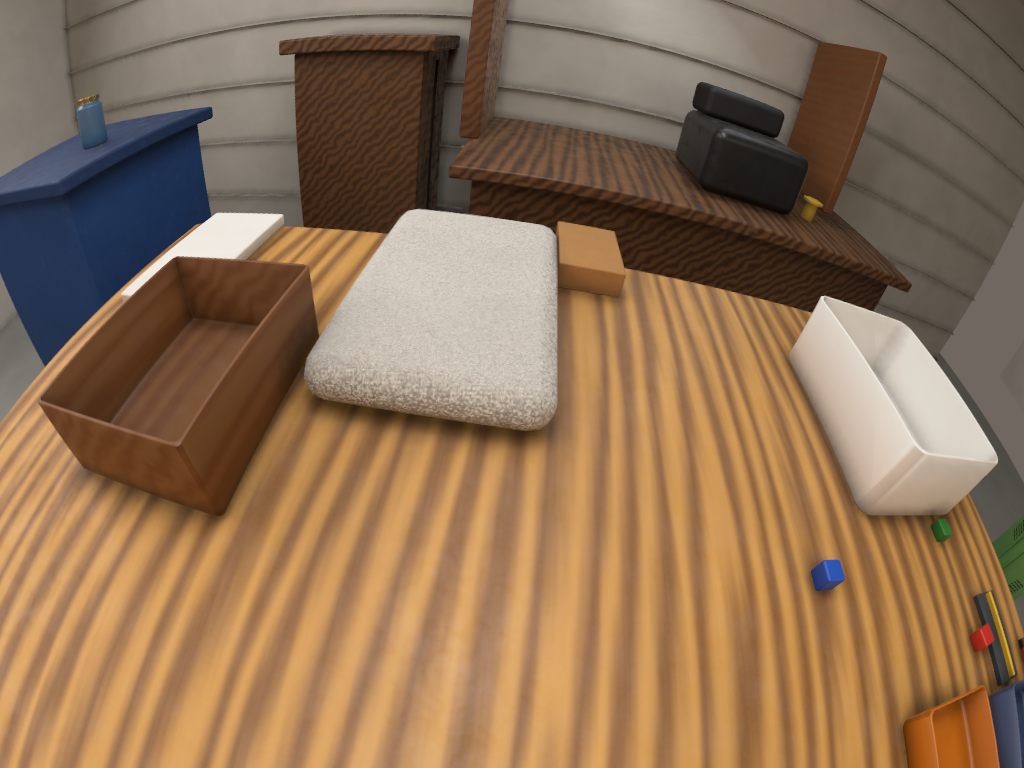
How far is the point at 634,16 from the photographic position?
1693mm

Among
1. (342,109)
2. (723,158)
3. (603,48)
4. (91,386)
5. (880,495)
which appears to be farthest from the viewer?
(603,48)

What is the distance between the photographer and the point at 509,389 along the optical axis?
1.934 feet

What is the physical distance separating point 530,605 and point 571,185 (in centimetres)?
131.1

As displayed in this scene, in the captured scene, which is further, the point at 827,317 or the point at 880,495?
the point at 827,317

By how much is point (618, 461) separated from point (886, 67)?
2854 mm

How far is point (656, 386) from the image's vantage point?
0.749 metres

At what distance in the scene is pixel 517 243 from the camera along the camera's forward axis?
0.889m

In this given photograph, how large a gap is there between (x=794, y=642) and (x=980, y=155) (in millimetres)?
3547

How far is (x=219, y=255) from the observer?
84.3cm

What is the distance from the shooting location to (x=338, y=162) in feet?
6.091

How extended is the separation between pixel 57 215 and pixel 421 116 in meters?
1.462

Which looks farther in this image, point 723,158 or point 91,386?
point 723,158

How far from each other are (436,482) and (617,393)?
1.069 ft

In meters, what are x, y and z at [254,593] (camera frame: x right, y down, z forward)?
(-0.279, 0.227, 0.414)

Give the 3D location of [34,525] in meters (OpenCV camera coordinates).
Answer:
(-0.663, 0.197, 0.375)

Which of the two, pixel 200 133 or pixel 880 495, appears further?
pixel 200 133

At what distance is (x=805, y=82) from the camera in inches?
68.88

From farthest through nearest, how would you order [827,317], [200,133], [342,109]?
[200,133] > [342,109] > [827,317]

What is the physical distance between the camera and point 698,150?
1.600m

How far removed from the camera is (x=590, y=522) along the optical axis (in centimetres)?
54.6

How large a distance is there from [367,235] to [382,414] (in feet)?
1.882

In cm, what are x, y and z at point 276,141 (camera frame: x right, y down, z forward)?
(-138.3, -142.4, 222.3)
